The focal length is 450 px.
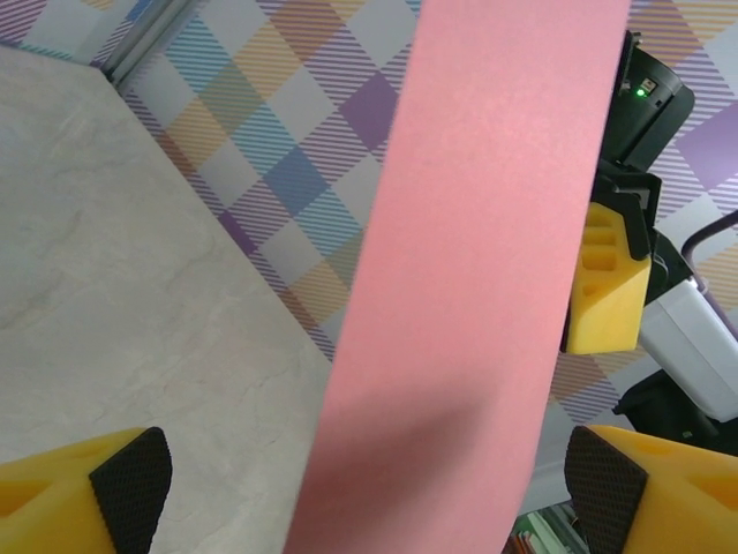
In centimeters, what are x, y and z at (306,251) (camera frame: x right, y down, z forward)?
(-9.9, -4.9, 80.2)

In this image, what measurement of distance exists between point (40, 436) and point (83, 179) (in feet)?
1.062

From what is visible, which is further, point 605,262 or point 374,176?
point 374,176

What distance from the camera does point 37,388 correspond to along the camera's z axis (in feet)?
1.169

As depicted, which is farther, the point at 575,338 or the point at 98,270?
the point at 98,270

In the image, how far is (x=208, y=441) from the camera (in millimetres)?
459

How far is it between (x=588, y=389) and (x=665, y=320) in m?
0.483

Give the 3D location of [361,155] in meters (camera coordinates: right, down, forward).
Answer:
(-0.001, -0.203, 0.746)

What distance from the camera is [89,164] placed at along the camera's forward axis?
561 millimetres

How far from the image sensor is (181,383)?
0.477 metres

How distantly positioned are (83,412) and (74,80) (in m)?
0.511

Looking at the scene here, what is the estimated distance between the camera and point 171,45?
29.91 inches

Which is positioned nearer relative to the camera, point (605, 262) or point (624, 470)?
point (624, 470)

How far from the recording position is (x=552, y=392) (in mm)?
759

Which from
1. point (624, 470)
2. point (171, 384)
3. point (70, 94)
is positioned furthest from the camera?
point (70, 94)

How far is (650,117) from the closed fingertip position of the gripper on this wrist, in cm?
25.4

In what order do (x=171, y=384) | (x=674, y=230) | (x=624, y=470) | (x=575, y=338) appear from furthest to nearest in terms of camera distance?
(x=674, y=230), (x=171, y=384), (x=575, y=338), (x=624, y=470)

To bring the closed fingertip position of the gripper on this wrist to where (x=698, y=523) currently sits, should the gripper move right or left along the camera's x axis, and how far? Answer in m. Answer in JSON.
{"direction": "right", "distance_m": 0.043}

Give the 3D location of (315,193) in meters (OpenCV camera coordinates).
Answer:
(-0.080, -0.145, 0.775)

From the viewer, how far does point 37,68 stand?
0.591 metres

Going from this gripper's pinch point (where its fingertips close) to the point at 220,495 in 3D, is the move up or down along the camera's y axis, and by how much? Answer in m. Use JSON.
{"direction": "down", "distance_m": 0.174}

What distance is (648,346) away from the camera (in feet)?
1.095

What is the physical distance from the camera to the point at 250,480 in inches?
18.64

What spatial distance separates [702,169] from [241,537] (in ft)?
2.494

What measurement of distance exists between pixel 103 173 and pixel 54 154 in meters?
0.058

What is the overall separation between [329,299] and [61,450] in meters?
0.738

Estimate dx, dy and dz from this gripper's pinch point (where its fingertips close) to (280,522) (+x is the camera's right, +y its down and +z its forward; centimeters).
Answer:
(-8.6, 22.0, 37.8)
